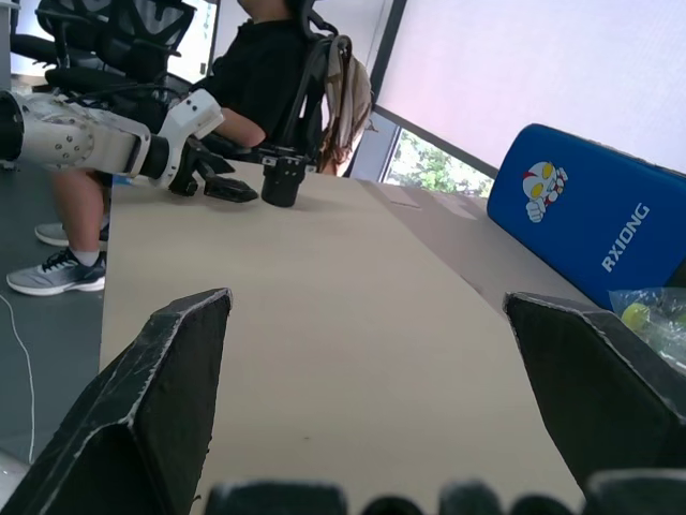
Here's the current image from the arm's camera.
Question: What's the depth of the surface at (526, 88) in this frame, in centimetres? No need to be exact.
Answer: 111

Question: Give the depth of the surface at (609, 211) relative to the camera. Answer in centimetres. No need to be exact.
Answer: 59

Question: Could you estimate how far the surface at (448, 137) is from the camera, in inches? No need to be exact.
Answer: 51

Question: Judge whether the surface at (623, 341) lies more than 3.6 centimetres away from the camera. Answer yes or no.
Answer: Yes

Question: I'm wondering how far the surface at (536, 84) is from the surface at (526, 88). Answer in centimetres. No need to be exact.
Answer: 3

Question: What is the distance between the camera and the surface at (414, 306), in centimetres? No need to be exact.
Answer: 44

